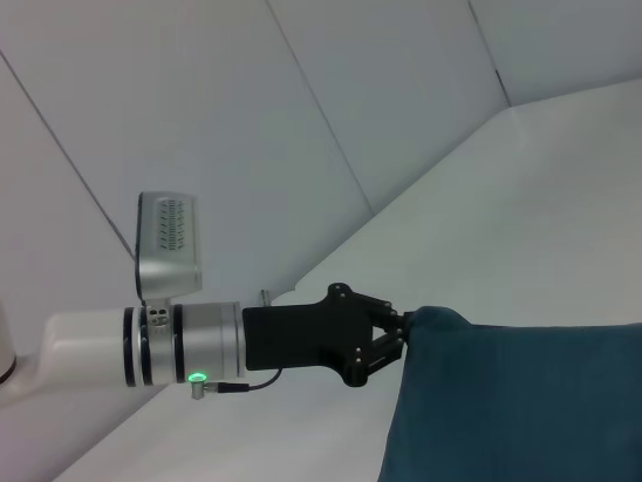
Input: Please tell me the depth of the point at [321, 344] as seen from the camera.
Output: 55.4 cm.
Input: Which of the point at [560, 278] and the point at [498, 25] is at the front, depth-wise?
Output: The point at [560, 278].
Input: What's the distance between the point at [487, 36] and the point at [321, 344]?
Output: 91.6 cm.
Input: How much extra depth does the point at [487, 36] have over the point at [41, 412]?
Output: 38.8 cm.
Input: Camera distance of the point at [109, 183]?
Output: 94.6 cm.
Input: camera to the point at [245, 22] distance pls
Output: 103.6 cm.
